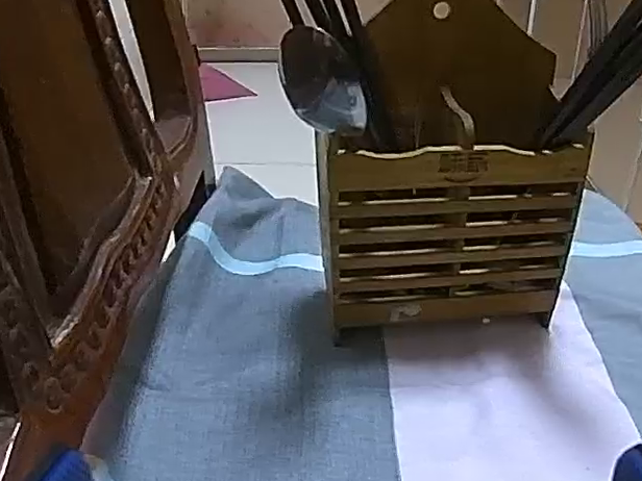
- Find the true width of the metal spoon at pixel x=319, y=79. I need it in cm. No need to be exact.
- 4 centimeters
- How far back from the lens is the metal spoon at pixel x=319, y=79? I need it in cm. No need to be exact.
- 27 centimeters
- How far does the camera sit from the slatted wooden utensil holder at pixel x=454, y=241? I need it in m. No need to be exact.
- 0.35 meters
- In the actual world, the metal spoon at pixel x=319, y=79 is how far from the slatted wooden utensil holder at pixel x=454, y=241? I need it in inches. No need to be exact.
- 5 inches
